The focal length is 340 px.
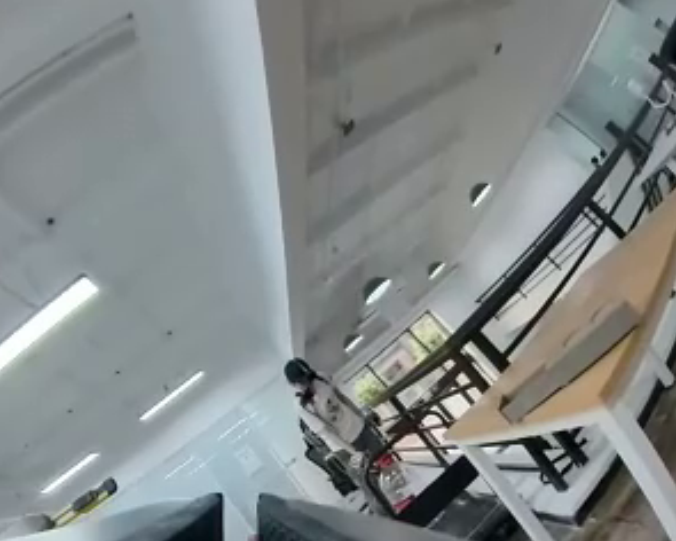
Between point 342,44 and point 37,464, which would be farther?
point 37,464

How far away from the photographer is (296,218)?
2209mm

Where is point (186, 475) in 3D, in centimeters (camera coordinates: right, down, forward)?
(-245.8, 350.0, 485.4)

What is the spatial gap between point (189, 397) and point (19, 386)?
9.823ft

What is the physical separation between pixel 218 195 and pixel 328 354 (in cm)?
674.7

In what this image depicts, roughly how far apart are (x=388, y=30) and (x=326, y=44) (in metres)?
0.942

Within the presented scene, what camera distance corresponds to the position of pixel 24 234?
2.072m

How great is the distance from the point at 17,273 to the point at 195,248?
204.8 centimetres

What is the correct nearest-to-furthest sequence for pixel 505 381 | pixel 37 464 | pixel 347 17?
pixel 505 381, pixel 347 17, pixel 37 464

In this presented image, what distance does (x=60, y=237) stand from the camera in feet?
7.803

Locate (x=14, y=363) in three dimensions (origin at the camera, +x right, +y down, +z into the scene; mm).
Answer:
(-3538, 931, 2678)

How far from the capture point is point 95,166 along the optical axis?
7.457 ft

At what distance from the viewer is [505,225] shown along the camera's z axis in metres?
7.980

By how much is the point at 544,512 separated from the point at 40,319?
3.180m

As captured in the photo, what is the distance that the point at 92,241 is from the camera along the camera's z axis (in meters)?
2.689

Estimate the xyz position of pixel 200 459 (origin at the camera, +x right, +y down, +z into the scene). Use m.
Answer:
(-2.252, 3.243, 5.040)

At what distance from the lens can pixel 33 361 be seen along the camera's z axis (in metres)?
2.901

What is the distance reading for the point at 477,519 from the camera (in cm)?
154.1

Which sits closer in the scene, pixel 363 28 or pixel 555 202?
pixel 363 28

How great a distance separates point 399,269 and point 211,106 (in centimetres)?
725.4

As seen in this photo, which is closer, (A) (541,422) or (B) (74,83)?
(A) (541,422)

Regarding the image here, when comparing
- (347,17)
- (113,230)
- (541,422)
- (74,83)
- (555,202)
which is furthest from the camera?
(555,202)

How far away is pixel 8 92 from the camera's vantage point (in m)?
1.321
